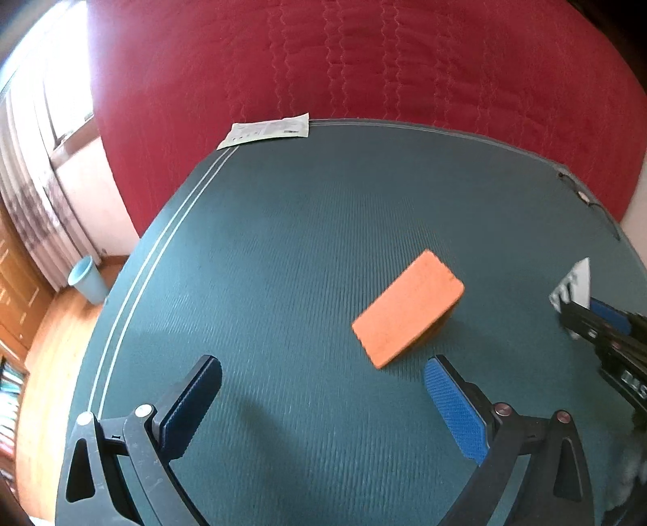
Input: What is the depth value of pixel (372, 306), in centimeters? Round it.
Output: 13
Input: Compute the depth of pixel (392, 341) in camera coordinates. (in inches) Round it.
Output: 5
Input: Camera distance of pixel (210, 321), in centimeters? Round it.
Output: 14
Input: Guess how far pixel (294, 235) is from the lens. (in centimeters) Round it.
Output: 18
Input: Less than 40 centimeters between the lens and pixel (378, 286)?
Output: yep
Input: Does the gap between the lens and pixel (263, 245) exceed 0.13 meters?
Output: yep
